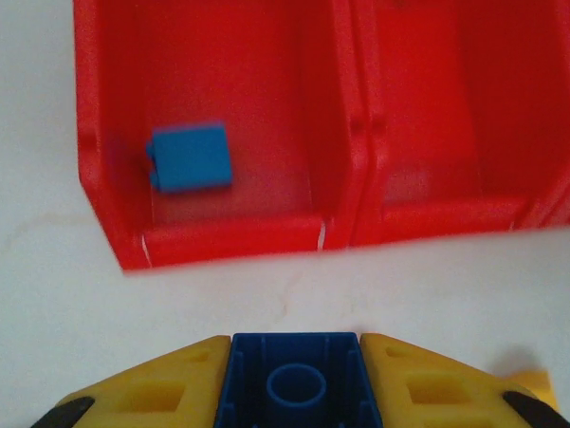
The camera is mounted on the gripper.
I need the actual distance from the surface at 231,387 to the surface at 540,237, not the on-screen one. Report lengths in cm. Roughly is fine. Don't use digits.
twenty-six centimetres

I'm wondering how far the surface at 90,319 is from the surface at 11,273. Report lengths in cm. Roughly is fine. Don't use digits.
five centimetres

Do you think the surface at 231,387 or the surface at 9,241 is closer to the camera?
the surface at 231,387

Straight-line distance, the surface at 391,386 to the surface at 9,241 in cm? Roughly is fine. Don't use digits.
twenty-three centimetres

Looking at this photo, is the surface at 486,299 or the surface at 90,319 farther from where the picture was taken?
the surface at 486,299

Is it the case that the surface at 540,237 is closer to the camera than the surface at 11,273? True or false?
false

